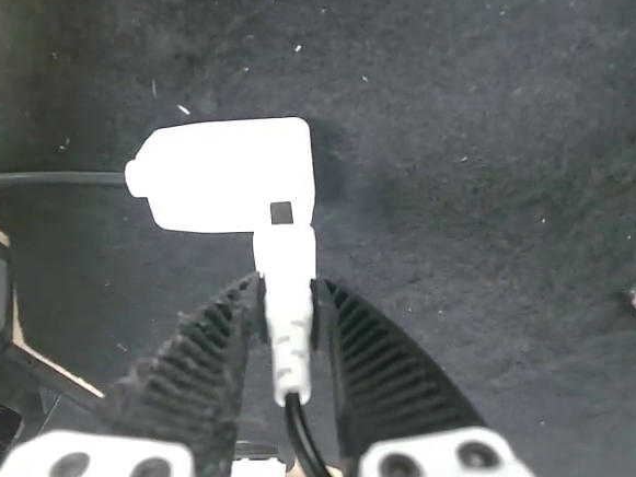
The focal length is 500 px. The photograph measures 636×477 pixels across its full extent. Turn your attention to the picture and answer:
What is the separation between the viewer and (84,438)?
7.9 centimetres

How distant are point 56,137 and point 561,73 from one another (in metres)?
0.151

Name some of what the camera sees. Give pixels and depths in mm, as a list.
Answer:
- black table (499, 101): 141 mm
- white plug (284, 248): 133 mm
- white socket (231, 177): 141 mm

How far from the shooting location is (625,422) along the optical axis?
0.227 m

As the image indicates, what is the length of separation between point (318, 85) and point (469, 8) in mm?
44

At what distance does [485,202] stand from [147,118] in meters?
0.110

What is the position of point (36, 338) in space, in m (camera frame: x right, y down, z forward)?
(-0.122, 0.043, 0.218)

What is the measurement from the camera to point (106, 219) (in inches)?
6.90

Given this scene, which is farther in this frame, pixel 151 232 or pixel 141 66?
pixel 151 232

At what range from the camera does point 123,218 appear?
175 millimetres

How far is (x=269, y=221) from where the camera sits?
0.135 m

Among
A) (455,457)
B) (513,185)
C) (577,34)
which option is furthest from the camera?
(513,185)

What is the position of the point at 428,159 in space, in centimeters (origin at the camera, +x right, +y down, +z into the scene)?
(3.4, -2.5, 15.3)

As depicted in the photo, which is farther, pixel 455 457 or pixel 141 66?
pixel 141 66

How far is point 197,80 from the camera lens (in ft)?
0.467

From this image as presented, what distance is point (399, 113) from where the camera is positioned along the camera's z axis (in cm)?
14.4

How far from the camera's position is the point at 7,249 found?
19.0 centimetres

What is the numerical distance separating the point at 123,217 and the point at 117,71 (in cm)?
5.3
